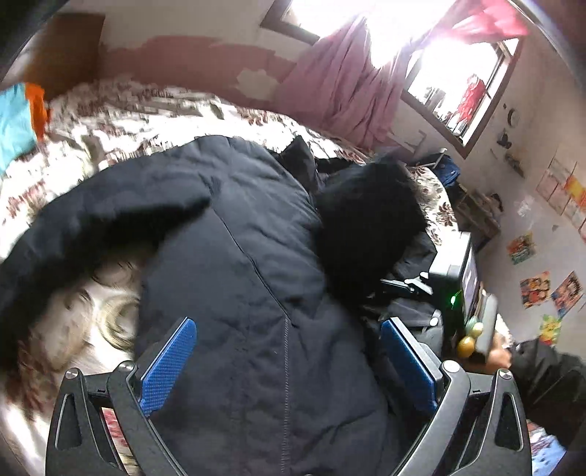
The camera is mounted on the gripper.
1. In this picture, how far from the camera is the point at column 448, row 350 in cm?
16.7 cm.
2. What's farther from the viewpoint: the point at column 330, row 116 or the large dark navy padded jacket seen at column 234, row 256?
The point at column 330, row 116.
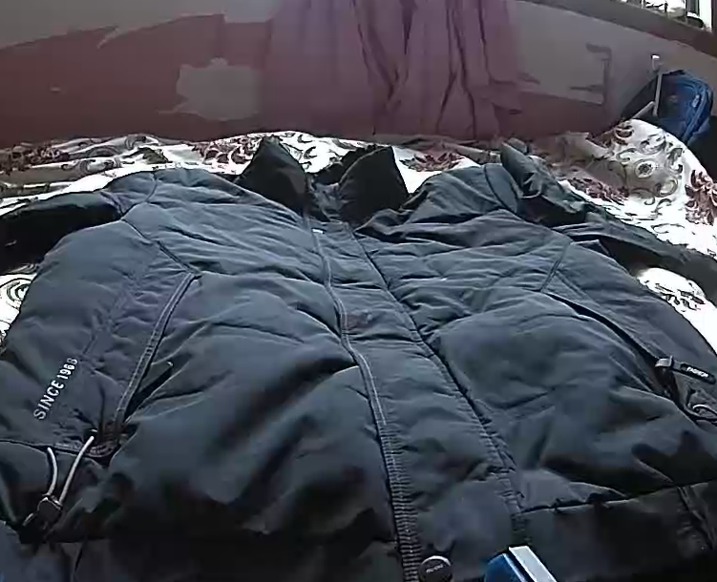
3. In this picture, how far from the camera is the point at column 367, row 36 in cm?
139.2 cm.
4. What's farther from the viewpoint: the point at column 13, row 202 or the point at column 428, row 328?
The point at column 13, row 202.
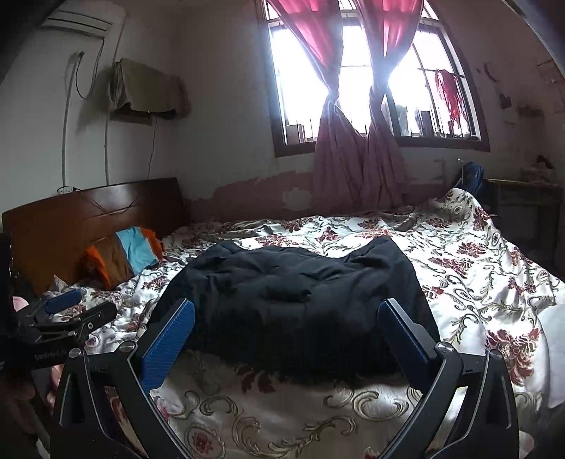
5. In this picture, how far from the camera is the point at column 208, row 232 in cm?
141.2 cm.
6. What's farther from the viewpoint: the point at column 160, row 351 or the point at column 327, row 379?
The point at column 327, row 379.
